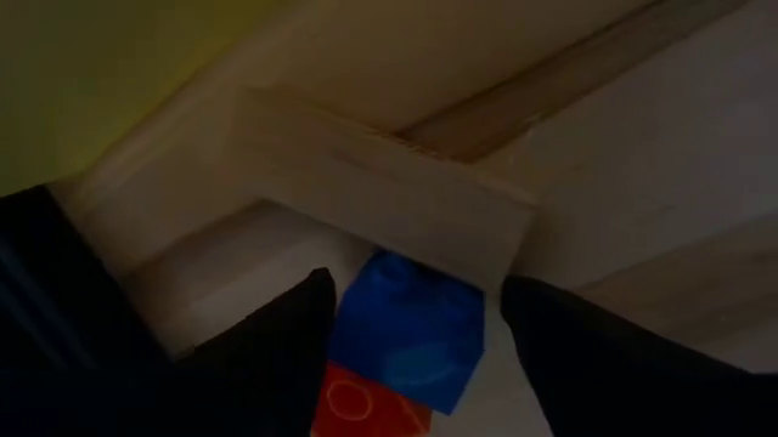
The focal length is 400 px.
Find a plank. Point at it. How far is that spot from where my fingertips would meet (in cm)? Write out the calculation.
Where the fingertips would meet: pixel (428, 290), depth ≈ 11.0 cm
Plank: pixel (317, 163), depth ≈ 9.5 cm
Ahead = object depth - fingertip depth = 9.5 - 11.0 = -1.5 cm
Right of the fingertips ≈ -2.8 cm
Down from the fingertips ≈ -3.3 cm
Distance = √(ahead² + right² + down²) = √((-1.5)² + (-2.8)² + (-3.3)²) = 4.6 cm
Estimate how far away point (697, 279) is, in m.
0.09
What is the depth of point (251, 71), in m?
0.10
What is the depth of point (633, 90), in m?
0.09
